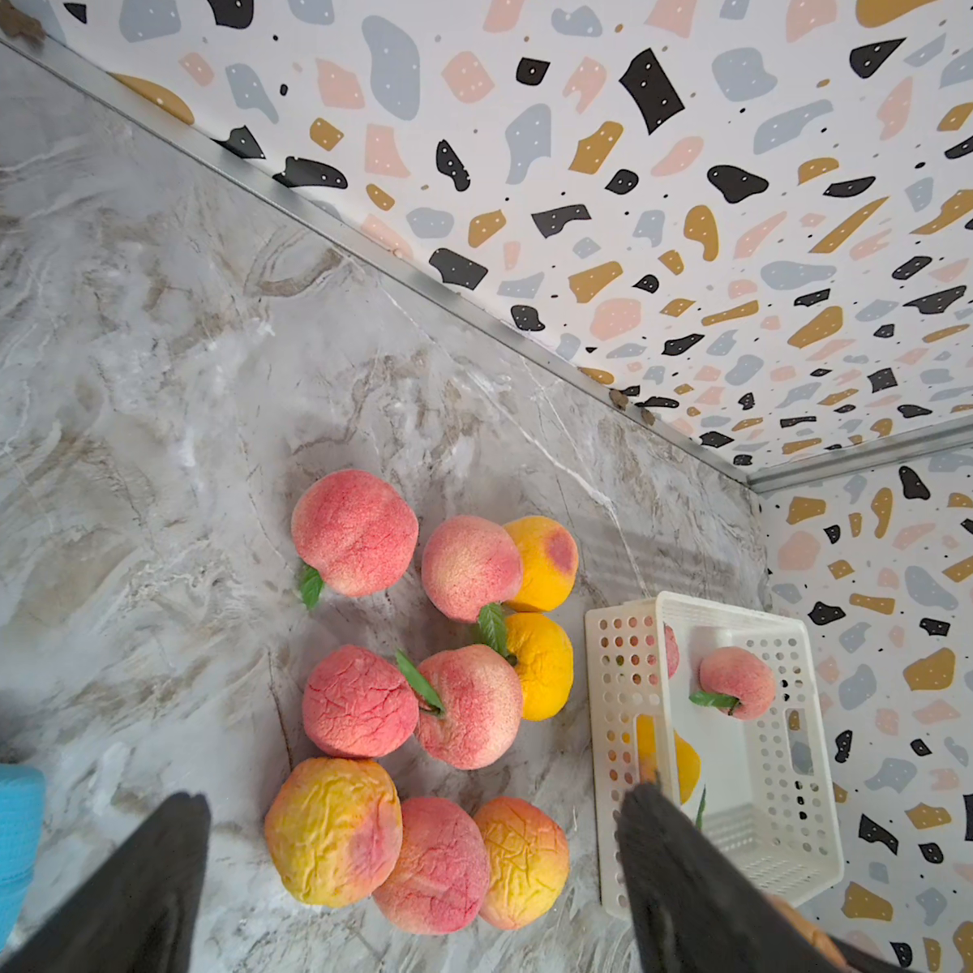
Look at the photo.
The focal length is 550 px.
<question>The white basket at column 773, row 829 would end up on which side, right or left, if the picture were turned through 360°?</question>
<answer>right</answer>
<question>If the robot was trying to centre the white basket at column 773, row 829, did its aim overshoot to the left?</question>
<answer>yes</answer>
